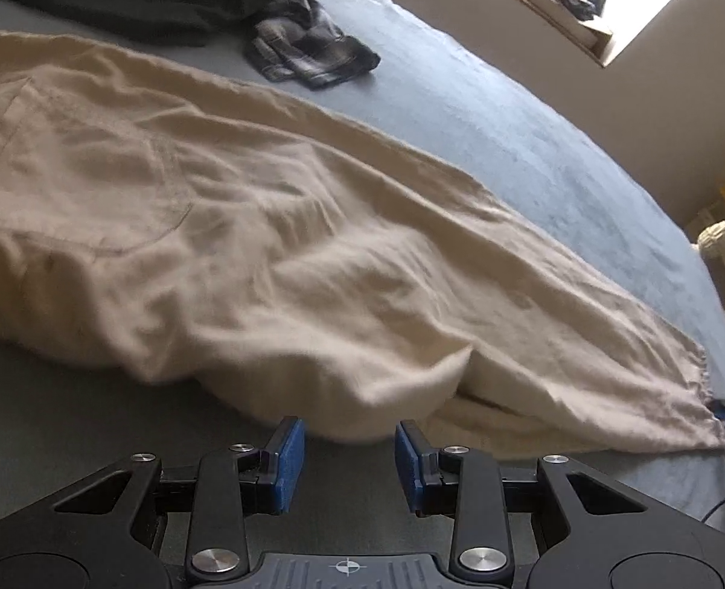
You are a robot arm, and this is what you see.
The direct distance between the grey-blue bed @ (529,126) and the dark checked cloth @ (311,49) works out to 38.5 centimetres.
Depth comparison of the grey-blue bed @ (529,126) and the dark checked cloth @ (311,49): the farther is the grey-blue bed.
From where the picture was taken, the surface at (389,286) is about 25.6 centimetres away.
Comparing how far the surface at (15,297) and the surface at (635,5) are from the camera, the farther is the surface at (635,5).
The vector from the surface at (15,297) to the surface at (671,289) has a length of 80.1 centimetres.
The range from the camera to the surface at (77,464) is 14.2 centimetres.
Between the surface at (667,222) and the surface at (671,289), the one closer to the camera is the surface at (671,289).
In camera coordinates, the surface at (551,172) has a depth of 56.9 centimetres.
